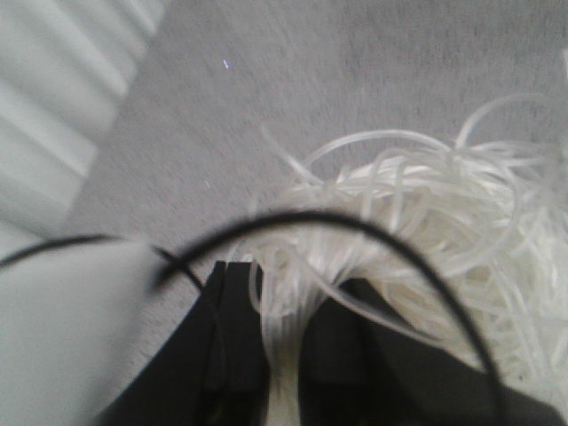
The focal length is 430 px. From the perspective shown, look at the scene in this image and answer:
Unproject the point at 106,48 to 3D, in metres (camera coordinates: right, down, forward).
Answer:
(-0.235, -0.190, 0.576)

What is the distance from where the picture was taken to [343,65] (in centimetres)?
44.7

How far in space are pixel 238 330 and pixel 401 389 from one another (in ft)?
0.108

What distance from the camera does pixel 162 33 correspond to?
0.656 metres

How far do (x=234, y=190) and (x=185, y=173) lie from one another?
7.5 cm

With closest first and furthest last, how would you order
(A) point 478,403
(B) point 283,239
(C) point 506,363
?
1. (A) point 478,403
2. (B) point 283,239
3. (C) point 506,363

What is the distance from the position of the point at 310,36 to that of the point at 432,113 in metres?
0.193

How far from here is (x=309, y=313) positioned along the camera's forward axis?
0.094 meters

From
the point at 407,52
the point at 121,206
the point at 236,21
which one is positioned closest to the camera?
the point at 407,52

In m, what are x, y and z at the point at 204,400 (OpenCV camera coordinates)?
(-0.012, 0.032, 0.067)

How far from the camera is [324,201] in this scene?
13.3 centimetres

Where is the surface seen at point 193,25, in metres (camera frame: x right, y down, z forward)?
(-0.132, -0.241, 0.628)

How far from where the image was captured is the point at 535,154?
0.309 m

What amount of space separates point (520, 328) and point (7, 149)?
20.27 inches

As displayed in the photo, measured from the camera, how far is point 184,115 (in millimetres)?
521

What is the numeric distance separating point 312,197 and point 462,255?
0.047m

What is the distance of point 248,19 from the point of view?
57.2cm

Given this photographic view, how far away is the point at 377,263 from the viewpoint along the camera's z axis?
11.3 cm

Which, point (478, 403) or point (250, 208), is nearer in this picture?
point (478, 403)

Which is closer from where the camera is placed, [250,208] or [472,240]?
[472,240]

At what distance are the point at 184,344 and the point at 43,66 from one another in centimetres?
55.1

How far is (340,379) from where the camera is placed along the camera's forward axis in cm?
7.6

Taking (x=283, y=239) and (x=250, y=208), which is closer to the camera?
(x=283, y=239)
